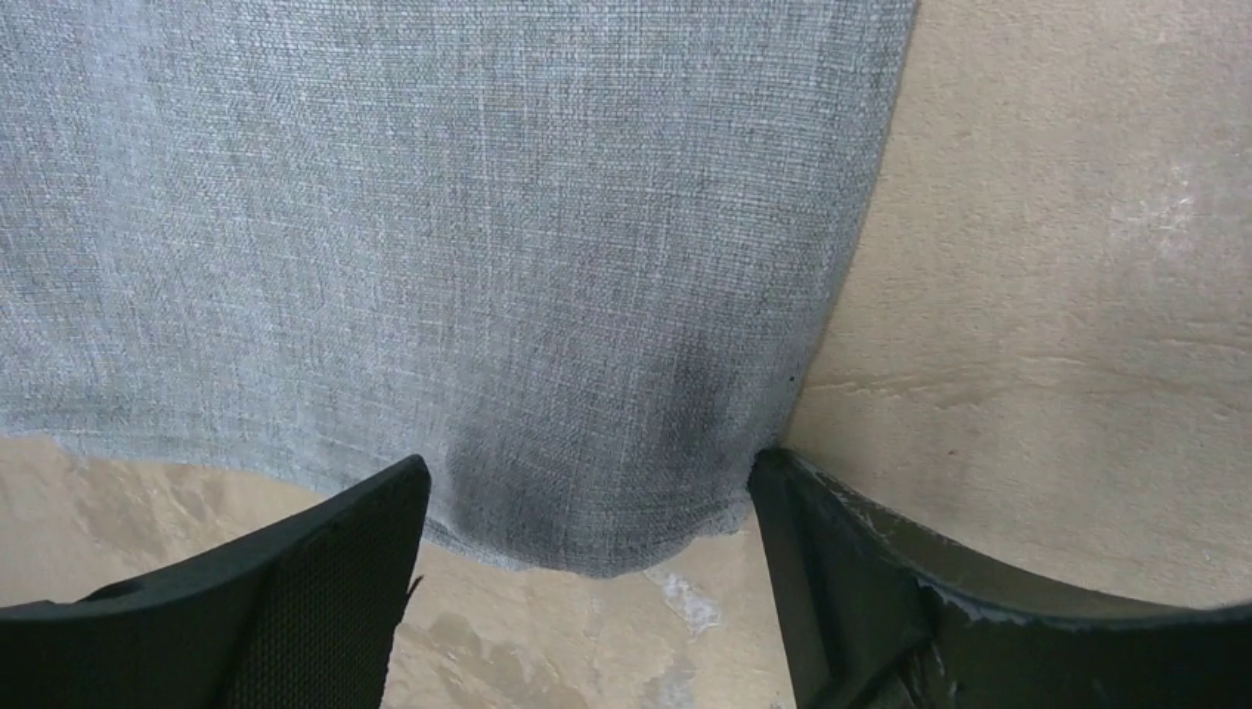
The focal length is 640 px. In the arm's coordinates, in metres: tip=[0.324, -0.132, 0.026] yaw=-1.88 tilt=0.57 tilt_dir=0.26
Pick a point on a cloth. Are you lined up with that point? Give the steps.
Cloth: pixel (445, 229)
Spot straight below the gripper: (608, 459)
Gap right in the picture ≈ -0.043 m
Gap up in the picture ≈ 0.051 m
Picture right, in the arm's axes = (cos(yaw), sin(yaw)) = (cos(-1.88), sin(-1.88)) = (-0.304, -0.953)
Picture up, in the arm's axes = (-sin(yaw), cos(yaw)) = (0.953, -0.304)
Move = gap right × picture right + gap up × picture up = -0.043 × (-0.304, -0.953) + 0.051 × (0.953, -0.304) = (0.062, 0.025) m
Target = tip + move = (0.324, -0.132) + (0.062, 0.025) = (0.386, -0.107) m
Length of the move = √(0.062² + 0.025²) = 0.067 m
Lined up (within 0.02 m)? 0.067 ≥ 0.02, so no
